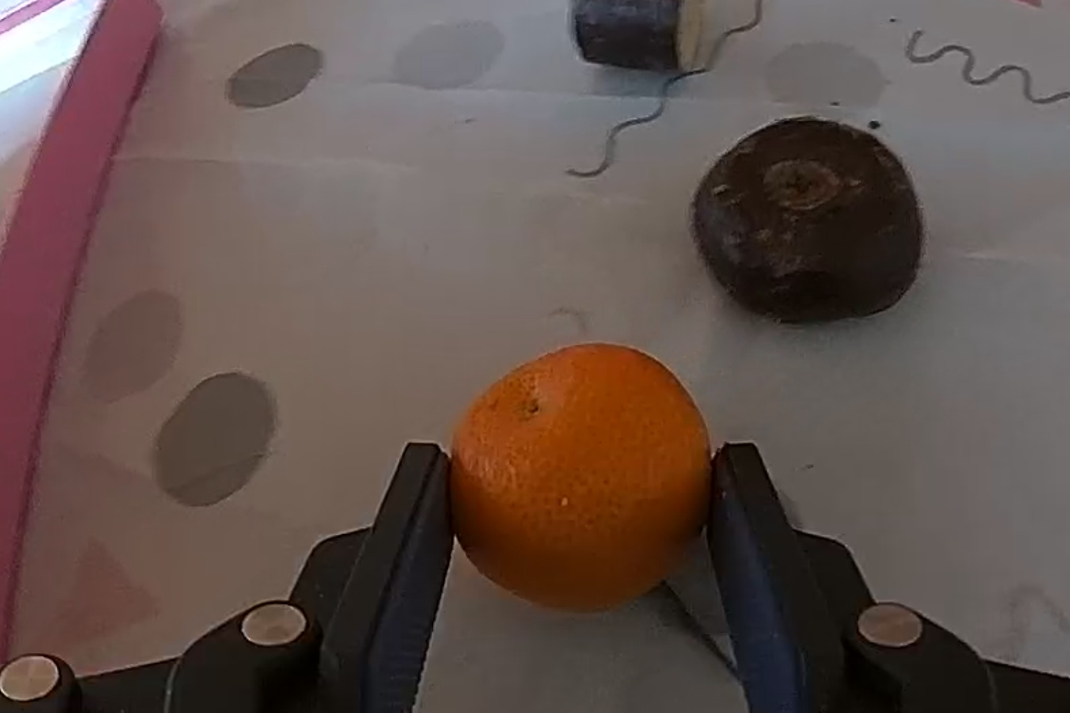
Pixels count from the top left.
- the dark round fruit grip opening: 1.7 inches
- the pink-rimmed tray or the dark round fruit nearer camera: The dark round fruit
